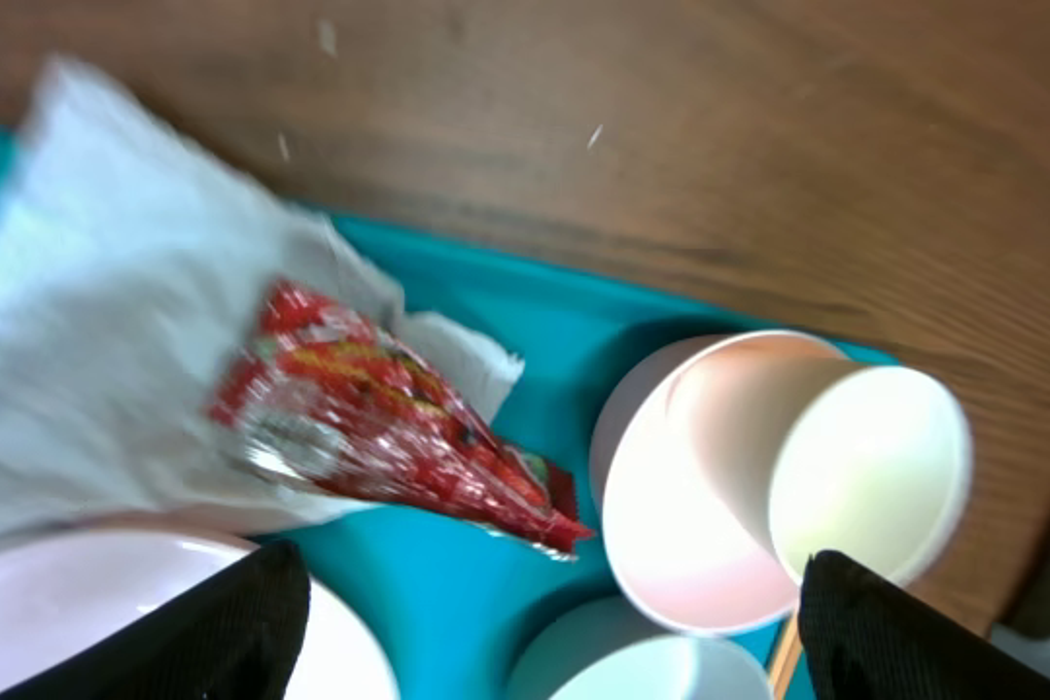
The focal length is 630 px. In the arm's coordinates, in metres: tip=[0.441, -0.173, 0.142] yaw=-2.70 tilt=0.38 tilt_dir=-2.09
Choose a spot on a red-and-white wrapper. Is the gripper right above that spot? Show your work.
Red-and-white wrapper: pixel (391, 417)
Going straight down, the gripper lands at: (437, 368)
Offset right in the picture ≈ -0.016 m
Offset up in the picture ≈ -0.013 m
Picture right, in the arm's axes = (cos(yaw), sin(yaw)) = (cos(-2.70), sin(-2.70)) = (-0.904, -0.427)
Picture up, in the arm's axes = (-sin(yaw), cos(yaw)) = (0.427, -0.904)
Move = offset right × picture right + offset up × picture up = -0.016 × (-0.904, -0.427) + (-0.013) × (0.427, -0.904) = (0.009, 0.019) m
New position = tip + move = (0.441, -0.173) + (0.009, 0.019) = (0.450, -0.154) m
Length of the move = √(0.009² + 0.019²) = 0.021 m
Lined up (within 0.02 m)? 0.021 ≥ 0.02, so no
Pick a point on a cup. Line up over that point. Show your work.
Cup: pixel (872, 477)
Going straight down, the gripper lands at: (437, 368)
Offset right in the picture ≈ 0.122 m
Offset up in the picture ≈ -0.027 m
Picture right, in the arm's axes = (cos(yaw), sin(yaw)) = (cos(-2.70), sin(-2.70)) = (-0.904, -0.427)
Picture up, in the arm's axes = (-sin(yaw), cos(yaw)) = (0.427, -0.904)
Move = offset right × picture right + offset up × picture up = 0.122 × (-0.904, -0.427) + (-0.027) × (0.427, -0.904) = (-0.122, -0.028) m
New position = tip + move = (0.441, -0.173) + (-0.122, -0.028) = (0.319, -0.201) m
Length of the move = √((-0.122)² + (-0.028)²) = 0.125 m
Lined up before the move (within 0.02 m)? 0.125 ≥ 0.02, so no
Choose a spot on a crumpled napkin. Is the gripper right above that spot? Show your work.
Crumpled napkin: pixel (109, 312)
Going straight down, the gripper lands at: (437, 368)
Offset right in the picture ≈ -0.097 m
Offset up in the picture ≈ 0.020 m
Picture right, in the arm's axes = (cos(yaw), sin(yaw)) = (cos(-2.70), sin(-2.70)) = (-0.904, -0.427)
Picture up, in the arm's axes = (-sin(yaw), cos(yaw)) = (0.427, -0.904)
Move = offset right × picture right + offset up × picture up = -0.097 × (-0.904, -0.427) + 0.020 × (0.427, -0.904) = (0.096, 0.023) m
New position = tip + move = (0.441, -0.173) + (0.096, 0.023) = (0.537, -0.150) m
Length of the move = √(0.096² + 0.023²) = 0.099 m
Lined up (within 0.02 m)? 0.099 ≥ 0.02, so no
